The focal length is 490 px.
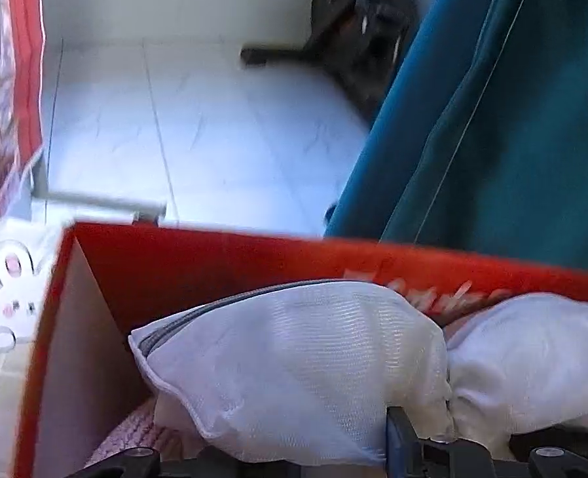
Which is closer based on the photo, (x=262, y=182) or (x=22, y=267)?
(x=22, y=267)

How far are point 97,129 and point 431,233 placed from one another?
45.02 inches

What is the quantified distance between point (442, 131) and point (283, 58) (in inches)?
59.28

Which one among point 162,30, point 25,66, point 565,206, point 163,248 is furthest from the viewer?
point 162,30

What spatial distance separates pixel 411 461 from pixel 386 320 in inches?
2.20

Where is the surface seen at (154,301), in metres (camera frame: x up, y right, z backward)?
(-0.025, -0.058, -0.197)

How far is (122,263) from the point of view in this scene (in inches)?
7.22

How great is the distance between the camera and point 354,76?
1.506 metres

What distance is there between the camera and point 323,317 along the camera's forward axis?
138 millimetres

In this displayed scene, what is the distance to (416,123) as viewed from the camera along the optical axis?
1.132 ft

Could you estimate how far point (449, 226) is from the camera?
0.403 m

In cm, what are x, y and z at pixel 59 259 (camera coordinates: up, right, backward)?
(-0.5, -8.4, -16.0)

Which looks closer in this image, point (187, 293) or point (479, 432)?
point (479, 432)

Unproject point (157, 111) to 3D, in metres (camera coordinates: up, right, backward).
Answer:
(0.381, -0.406, -1.382)

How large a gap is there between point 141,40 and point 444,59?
66.00 inches

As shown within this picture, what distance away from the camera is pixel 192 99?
4.793 feet

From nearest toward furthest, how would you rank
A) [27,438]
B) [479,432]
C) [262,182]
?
[27,438]
[479,432]
[262,182]

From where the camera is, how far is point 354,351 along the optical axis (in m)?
0.133

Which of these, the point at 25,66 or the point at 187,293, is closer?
the point at 187,293

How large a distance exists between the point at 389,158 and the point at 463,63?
11.0 cm

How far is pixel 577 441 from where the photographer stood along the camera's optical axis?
0.146 m

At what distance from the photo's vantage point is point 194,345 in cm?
12.7

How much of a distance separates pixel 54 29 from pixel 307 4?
95.2 centimetres
